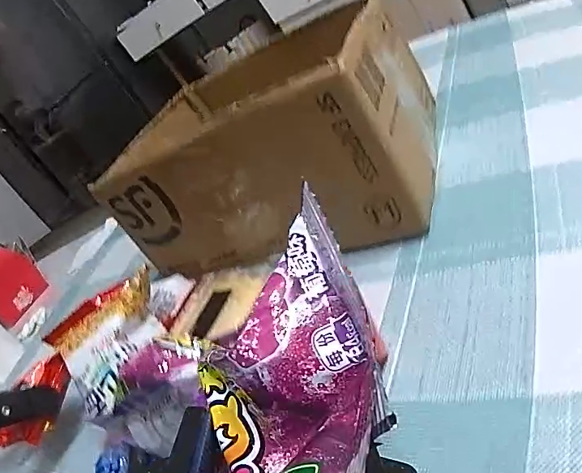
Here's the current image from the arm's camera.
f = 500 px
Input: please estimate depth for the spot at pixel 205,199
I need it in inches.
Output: 11.4 inches or so.
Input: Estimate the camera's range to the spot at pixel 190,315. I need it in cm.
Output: The depth is 29.2 centimetres.
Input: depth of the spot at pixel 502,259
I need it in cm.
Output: Maybe 21.5 centimetres.
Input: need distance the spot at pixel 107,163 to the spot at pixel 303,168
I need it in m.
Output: roughly 2.382 metres
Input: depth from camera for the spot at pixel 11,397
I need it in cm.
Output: About 23.6 centimetres from the camera.
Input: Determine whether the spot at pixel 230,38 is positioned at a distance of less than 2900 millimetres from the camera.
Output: Yes.
